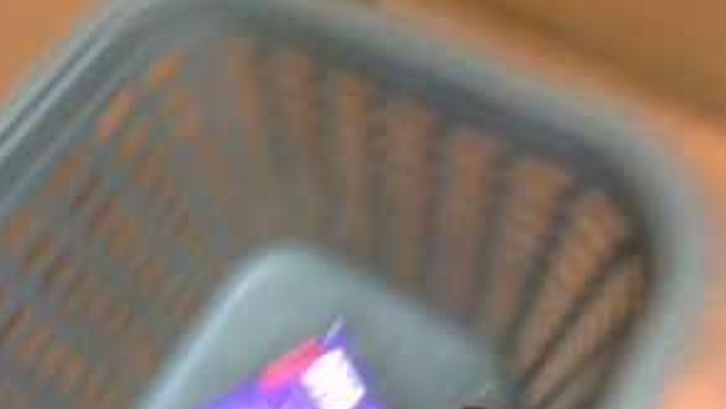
Which is at less depth: the point at <699, 135> or the point at <63, 343>?
point at <63, 343>
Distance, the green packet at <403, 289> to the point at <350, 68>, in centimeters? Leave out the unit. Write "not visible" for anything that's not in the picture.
not visible
Camera distance of the point at <234, 365>, in centimeters? Leave out the unit.
55.2
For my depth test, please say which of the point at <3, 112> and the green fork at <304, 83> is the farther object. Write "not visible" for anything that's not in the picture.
not visible
